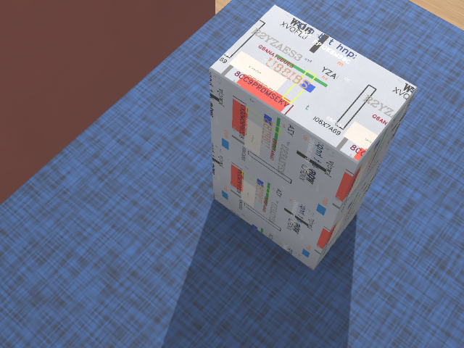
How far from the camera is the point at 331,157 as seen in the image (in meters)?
0.300

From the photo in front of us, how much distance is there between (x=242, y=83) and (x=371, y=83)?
0.228 feet

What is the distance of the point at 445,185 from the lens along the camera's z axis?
18.38 inches

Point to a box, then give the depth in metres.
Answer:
(299,131), 0.302 metres

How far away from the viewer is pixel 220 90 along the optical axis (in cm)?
32.6

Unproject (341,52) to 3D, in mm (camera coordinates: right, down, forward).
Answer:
(61, -68, 322)

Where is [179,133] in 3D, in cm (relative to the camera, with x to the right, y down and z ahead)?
(-4.4, -3.4, 48.7)

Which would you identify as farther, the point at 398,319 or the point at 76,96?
the point at 76,96

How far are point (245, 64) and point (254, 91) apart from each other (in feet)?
0.063

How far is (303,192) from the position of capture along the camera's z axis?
349 mm

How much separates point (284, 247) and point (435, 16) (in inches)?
11.18

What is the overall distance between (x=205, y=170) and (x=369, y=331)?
17.6 centimetres

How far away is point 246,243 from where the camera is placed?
44.1cm

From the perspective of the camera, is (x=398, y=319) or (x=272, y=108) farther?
(x=398, y=319)

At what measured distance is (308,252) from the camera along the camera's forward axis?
0.412 metres

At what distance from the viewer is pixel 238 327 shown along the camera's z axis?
410mm

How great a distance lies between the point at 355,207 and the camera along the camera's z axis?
41.7cm

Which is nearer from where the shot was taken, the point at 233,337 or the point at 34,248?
the point at 233,337
